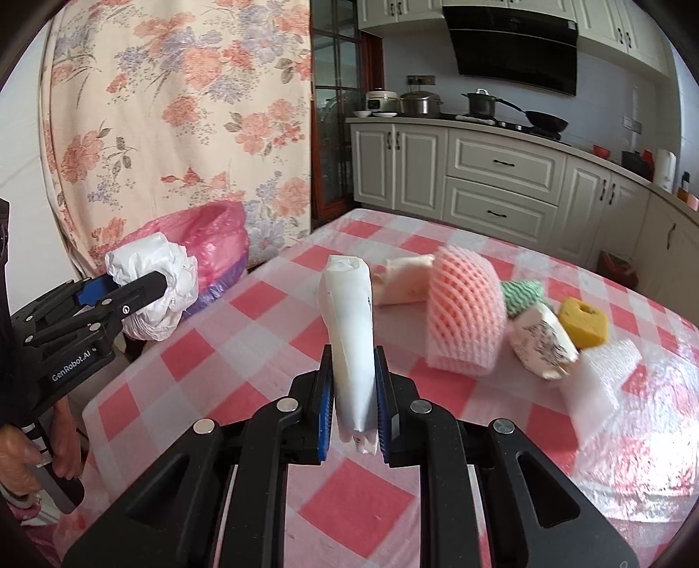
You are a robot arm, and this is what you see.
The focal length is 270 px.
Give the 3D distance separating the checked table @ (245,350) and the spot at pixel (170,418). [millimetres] Roughly 106 millimeters in a straight line.
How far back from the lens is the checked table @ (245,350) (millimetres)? It's roughly 251 millimeters from the lens.
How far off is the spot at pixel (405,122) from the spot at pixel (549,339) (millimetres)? Estimated: 1752 millimeters.
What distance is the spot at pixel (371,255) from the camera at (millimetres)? Estimated at 382 millimeters.
